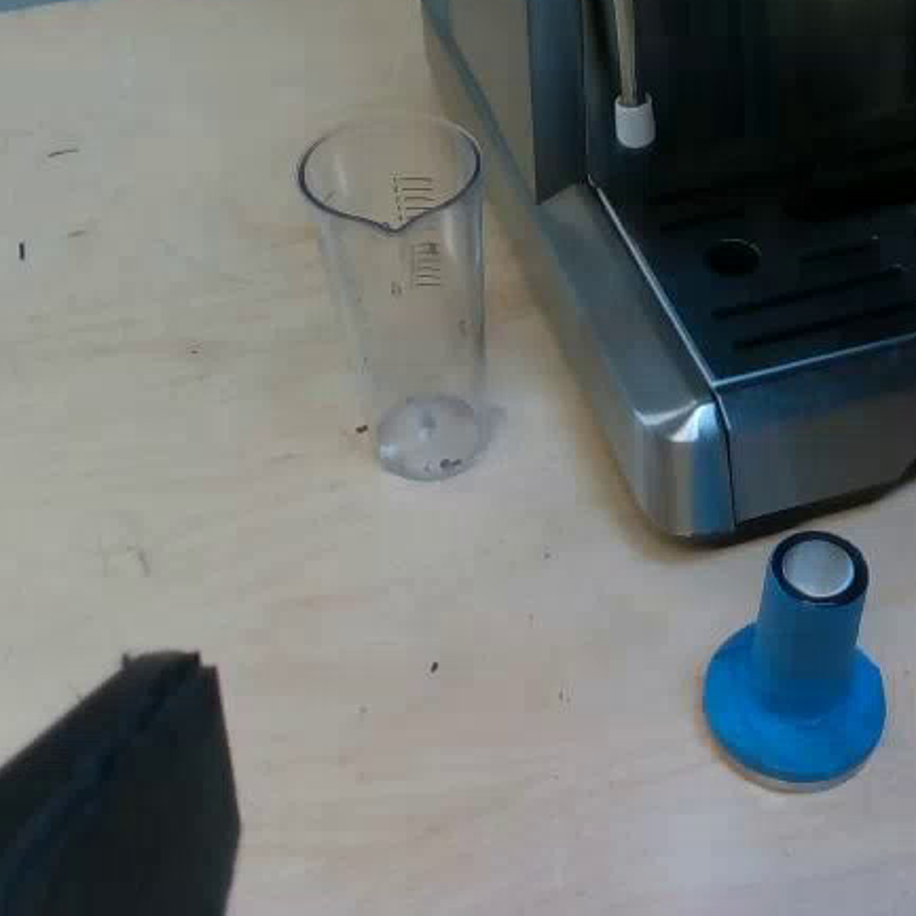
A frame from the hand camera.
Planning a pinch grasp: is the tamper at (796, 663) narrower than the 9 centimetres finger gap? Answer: yes
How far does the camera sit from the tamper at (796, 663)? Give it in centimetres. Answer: 33.8
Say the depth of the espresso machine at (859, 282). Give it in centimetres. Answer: 41.4
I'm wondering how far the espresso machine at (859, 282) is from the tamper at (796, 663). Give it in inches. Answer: 5.4
